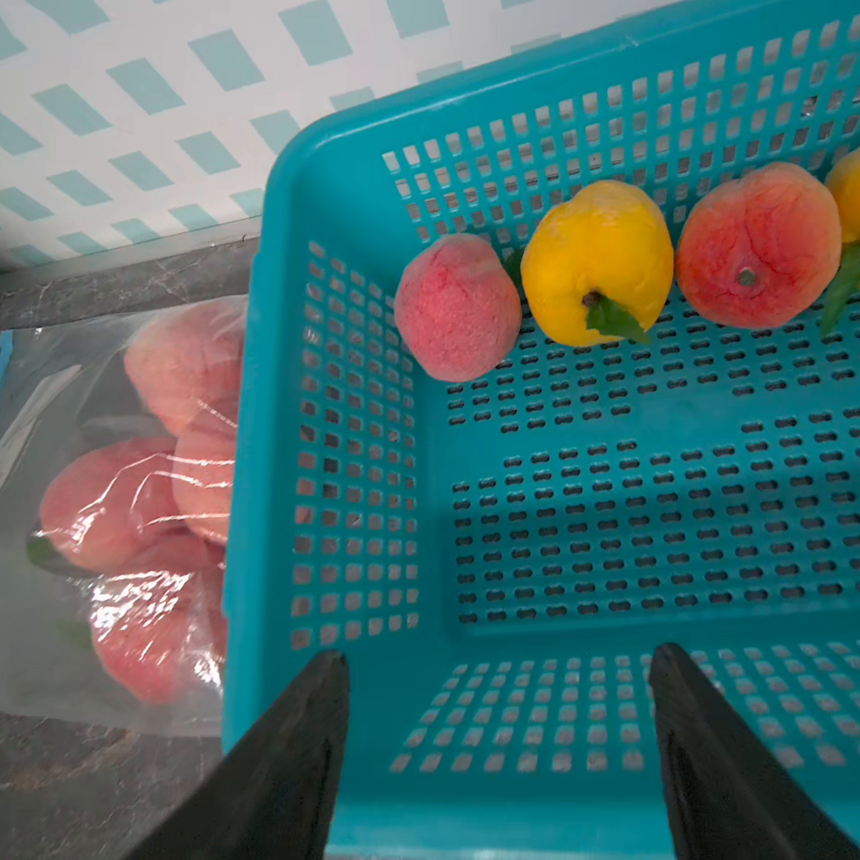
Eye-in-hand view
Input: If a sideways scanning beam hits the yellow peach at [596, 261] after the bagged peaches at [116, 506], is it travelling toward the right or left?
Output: right
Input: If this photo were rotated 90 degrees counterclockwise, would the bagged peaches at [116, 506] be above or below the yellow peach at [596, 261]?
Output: below
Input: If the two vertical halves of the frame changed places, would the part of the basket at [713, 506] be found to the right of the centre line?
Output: no
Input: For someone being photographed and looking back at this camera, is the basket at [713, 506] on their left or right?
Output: left
